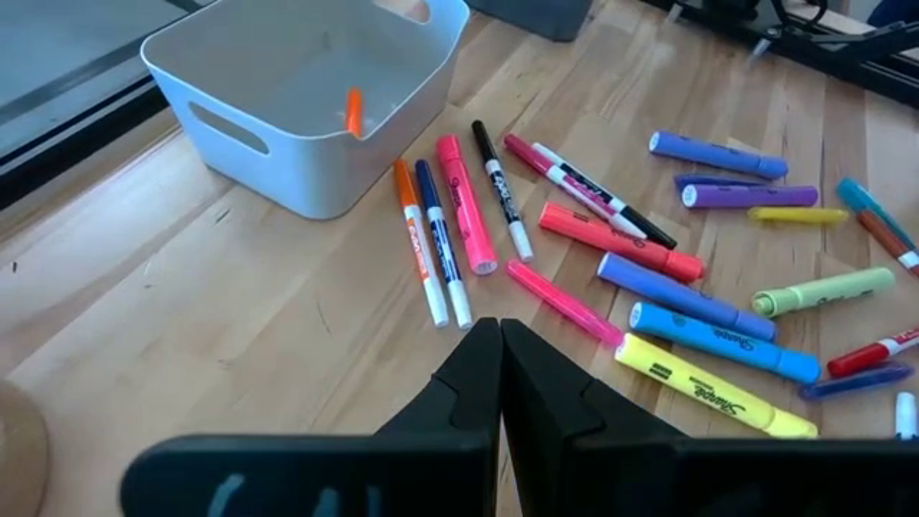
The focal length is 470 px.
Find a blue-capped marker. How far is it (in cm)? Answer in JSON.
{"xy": [652, 320], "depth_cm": 29.4}
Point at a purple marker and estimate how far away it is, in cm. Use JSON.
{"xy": [621, 272], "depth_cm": 31.3}
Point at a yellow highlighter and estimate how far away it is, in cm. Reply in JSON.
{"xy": [639, 354], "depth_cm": 27.8}
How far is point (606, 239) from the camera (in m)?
0.329
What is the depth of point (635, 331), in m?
0.305
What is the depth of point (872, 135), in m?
0.479
